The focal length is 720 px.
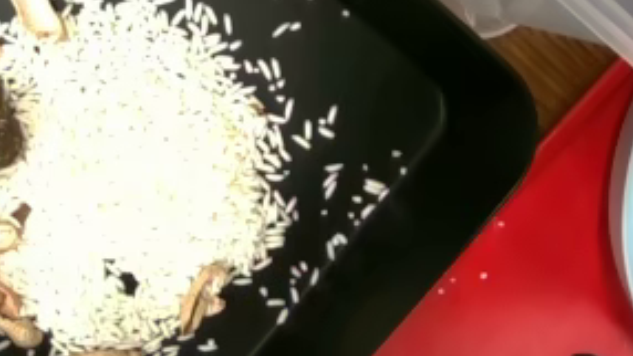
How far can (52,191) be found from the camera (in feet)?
0.721

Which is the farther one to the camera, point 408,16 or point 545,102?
point 545,102

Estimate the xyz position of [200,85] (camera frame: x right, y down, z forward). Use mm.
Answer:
(-37, -29, 223)

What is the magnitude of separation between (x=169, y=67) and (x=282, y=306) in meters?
0.091

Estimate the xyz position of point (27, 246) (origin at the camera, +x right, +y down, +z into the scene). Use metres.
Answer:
(-0.093, 0.022, 0.223)

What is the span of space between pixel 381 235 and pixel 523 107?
0.214ft

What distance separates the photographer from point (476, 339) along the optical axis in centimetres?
27.3

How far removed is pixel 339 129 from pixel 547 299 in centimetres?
10.2

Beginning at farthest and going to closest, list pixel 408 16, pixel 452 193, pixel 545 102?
pixel 545 102 → pixel 452 193 → pixel 408 16

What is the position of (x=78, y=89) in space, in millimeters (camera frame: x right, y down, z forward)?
(-74, -27, 214)

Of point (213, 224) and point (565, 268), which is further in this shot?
point (565, 268)

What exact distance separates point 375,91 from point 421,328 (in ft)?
0.289

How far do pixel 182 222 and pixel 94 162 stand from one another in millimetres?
34

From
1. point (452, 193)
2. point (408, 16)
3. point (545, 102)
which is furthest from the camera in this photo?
point (545, 102)

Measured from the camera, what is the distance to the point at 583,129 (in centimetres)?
25.9

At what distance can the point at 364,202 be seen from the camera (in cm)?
24.9

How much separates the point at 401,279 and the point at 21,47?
0.449 feet

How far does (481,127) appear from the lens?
0.232m

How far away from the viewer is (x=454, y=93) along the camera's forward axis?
24.0cm

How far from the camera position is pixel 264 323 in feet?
0.828

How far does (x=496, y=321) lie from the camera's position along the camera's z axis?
10.73 inches

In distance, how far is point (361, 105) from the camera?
0.784 ft

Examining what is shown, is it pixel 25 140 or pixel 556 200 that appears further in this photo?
pixel 556 200
